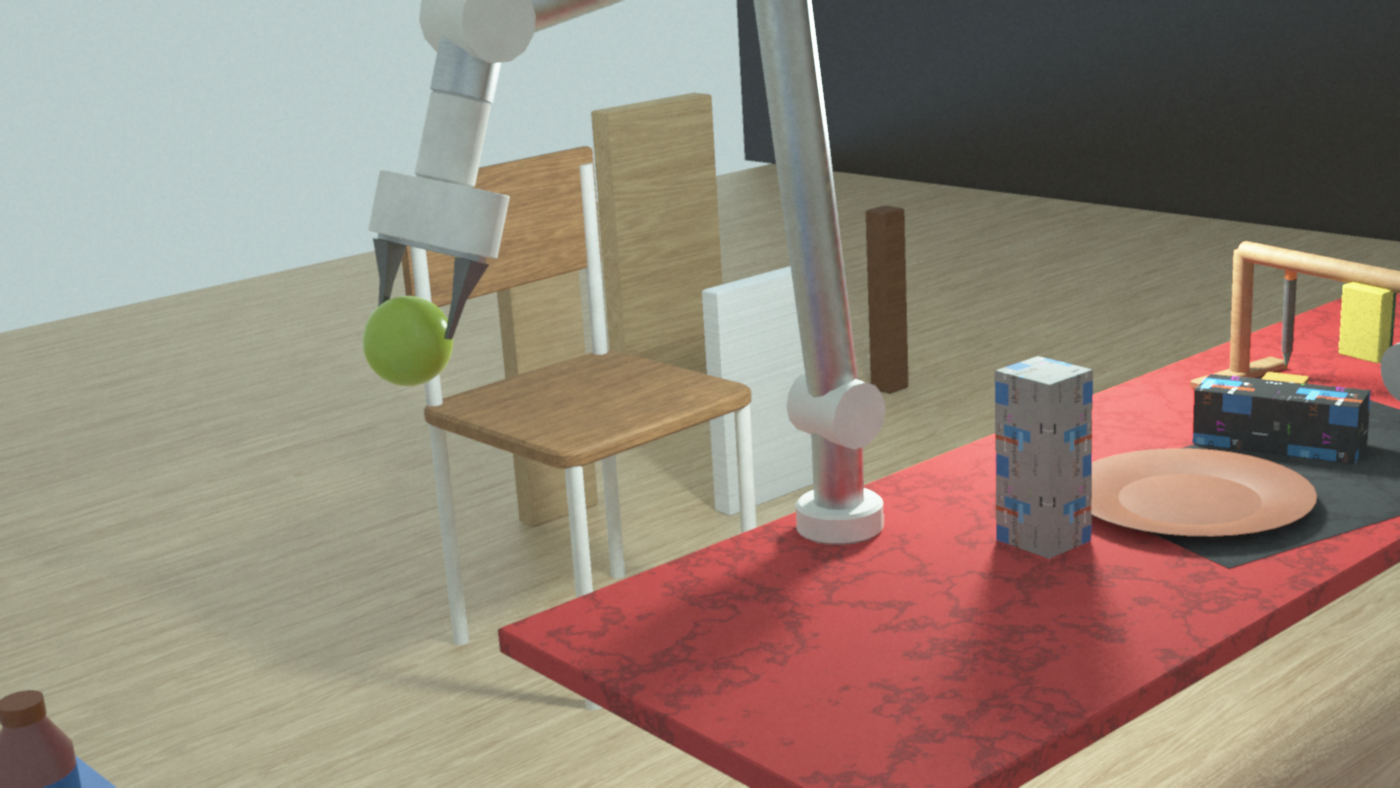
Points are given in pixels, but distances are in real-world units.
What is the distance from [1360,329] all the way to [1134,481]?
1.268 feet

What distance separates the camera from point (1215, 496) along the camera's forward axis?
6.339 ft

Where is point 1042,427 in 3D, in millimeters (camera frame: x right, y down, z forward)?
(354, 35, 1770)

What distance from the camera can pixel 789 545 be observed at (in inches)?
74.19

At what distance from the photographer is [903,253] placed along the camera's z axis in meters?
4.293

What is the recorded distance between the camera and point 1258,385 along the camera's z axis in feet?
6.853

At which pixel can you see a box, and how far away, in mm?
(1281,417), 2042 mm

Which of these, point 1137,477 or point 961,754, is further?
point 1137,477

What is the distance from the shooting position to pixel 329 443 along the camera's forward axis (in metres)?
4.262

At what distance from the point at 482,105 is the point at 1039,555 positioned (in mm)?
761

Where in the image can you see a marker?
(1288,315)

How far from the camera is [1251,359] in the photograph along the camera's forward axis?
2.422 meters

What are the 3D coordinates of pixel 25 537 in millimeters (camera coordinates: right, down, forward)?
(-1487, 316, 3771)

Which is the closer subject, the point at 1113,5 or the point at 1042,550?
the point at 1042,550

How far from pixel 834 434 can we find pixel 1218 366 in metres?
0.820

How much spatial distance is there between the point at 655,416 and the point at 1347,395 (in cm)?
118.0

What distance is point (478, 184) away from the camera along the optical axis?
9.759ft

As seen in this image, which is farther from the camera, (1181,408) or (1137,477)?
(1181,408)

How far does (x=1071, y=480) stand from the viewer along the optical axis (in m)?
1.803
